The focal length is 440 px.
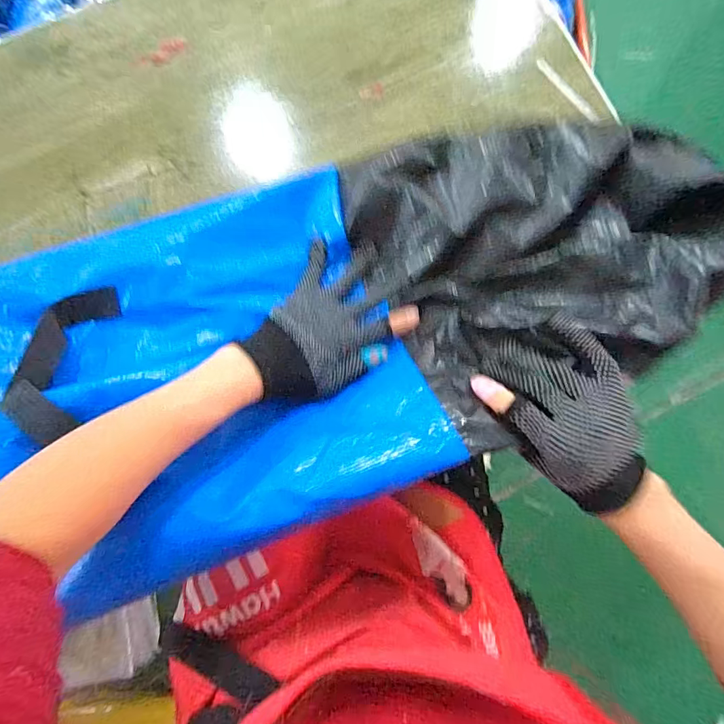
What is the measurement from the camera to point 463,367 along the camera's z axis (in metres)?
0.379

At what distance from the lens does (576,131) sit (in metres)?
0.394

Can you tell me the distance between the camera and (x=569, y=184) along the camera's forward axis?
1.282ft

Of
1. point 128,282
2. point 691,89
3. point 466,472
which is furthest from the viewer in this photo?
point 691,89

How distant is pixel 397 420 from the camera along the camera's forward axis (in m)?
0.354

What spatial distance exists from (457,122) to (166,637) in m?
0.636

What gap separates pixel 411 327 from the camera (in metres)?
0.411

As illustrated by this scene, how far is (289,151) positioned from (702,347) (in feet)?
2.895

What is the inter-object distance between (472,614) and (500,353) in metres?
0.263

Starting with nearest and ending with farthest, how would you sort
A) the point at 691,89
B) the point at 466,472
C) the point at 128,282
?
the point at 128,282 → the point at 466,472 → the point at 691,89

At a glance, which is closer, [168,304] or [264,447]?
[264,447]

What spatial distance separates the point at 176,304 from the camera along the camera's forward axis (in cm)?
42.2

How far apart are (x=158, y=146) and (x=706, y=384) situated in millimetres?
1037

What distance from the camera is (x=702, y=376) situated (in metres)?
0.892

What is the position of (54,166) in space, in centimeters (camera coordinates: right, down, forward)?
(-35.7, -22.5, 48.3)

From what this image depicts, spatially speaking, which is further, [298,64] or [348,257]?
[298,64]

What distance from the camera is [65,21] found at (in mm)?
514

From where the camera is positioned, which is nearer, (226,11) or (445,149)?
(445,149)

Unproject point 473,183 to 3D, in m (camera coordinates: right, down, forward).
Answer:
(0.101, -0.164, 0.406)

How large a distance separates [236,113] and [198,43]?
0.109 metres

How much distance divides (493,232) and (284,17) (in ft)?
1.195

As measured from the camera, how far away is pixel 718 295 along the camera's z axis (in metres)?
0.343

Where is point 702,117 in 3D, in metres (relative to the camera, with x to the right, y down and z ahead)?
(0.776, -0.562, 1.038)
